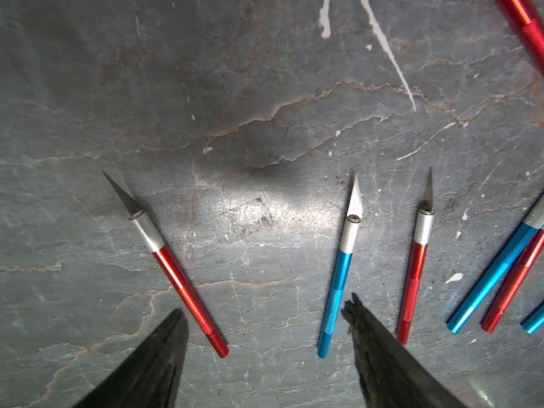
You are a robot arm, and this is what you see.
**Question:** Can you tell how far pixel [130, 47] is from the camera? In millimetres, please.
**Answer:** 85 millimetres

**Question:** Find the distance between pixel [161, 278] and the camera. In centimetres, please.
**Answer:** 13.3 centimetres

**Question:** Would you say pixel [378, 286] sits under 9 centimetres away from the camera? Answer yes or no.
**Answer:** no

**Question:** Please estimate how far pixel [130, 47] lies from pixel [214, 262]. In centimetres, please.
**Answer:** 10.3 centimetres

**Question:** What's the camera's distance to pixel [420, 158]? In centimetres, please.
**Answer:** 12.1 centimetres

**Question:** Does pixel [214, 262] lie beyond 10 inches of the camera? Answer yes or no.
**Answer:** no

